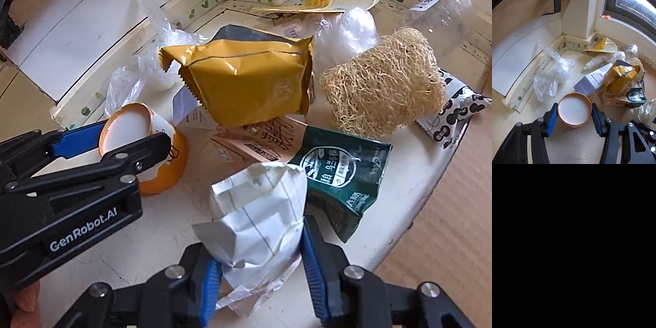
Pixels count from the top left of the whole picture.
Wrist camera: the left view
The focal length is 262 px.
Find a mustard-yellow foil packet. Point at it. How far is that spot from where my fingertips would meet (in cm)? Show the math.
Where the fingertips would meet: at (264, 225), depth ≈ 12.9 cm
Mustard-yellow foil packet: at (245, 79), depth ≈ 12.1 cm
Forward = object depth - fingertip depth = 12.1 - 12.9 = -0.8 cm
Right of the fingertips ≈ -0.9 cm
Down from the fingertips ≈ -7.2 cm
Straight-line distance = sqrt(forward^2 + right^2 + down^2) = sqrt((-0.8)^2 + (-0.9)^2 + (-7.2)^2) = 7.3 cm
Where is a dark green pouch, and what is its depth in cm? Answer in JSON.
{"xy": [343, 177], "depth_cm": 13.5}
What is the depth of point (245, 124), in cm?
14.6
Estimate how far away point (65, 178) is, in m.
0.093
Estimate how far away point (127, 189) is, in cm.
9.8
